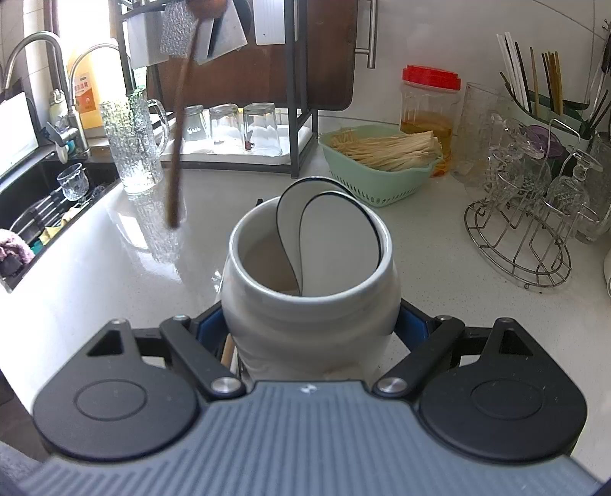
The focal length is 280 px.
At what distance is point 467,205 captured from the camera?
34.5cm

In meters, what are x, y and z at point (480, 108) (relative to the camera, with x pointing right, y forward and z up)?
(0.263, 0.346, 0.193)

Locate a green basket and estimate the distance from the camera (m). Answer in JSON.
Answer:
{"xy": [382, 179], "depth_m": 0.290}

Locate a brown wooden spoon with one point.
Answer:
(177,145)

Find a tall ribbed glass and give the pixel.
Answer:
(131, 145)

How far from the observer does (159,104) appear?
1.265ft

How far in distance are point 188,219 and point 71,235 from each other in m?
0.20

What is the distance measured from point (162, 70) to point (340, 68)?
0.32m

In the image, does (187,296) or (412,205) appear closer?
(187,296)

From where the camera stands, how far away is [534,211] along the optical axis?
294mm

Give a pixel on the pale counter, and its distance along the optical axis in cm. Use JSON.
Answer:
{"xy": [114, 267], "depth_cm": 26.2}

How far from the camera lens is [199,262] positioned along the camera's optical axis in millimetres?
270

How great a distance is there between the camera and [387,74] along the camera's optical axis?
41.0cm

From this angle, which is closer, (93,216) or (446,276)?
(446,276)

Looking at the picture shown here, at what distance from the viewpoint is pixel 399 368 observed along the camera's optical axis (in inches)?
2.49

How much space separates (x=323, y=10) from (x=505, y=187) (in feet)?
1.17

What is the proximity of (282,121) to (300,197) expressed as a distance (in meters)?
0.37

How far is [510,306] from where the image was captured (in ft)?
0.71

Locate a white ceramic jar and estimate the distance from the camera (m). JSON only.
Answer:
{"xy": [309, 305], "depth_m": 0.075}

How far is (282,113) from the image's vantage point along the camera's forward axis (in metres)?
0.43

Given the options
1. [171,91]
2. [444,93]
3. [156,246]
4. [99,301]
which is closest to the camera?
[99,301]

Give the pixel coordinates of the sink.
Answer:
[46, 206]

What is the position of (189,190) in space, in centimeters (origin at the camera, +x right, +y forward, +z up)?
(-17.6, 38.1, 6.4)
